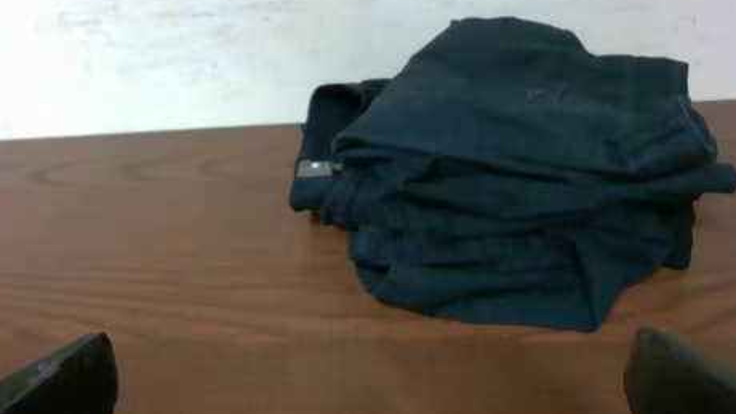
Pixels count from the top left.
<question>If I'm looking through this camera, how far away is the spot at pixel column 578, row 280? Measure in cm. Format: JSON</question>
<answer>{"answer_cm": 33.9}</answer>
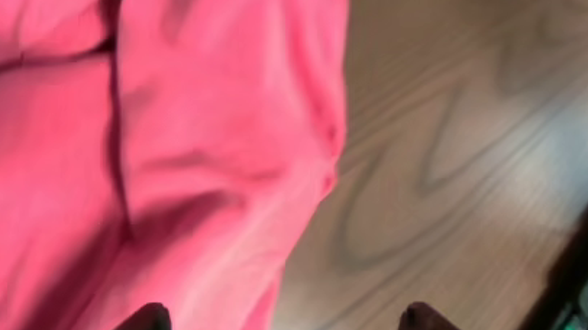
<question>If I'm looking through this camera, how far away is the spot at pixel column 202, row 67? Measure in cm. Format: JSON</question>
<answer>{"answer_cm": 27.5}</answer>
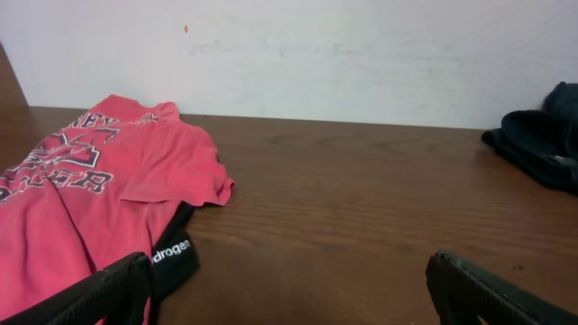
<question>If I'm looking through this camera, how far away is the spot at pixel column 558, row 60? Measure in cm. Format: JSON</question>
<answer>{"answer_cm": 55.6}</answer>
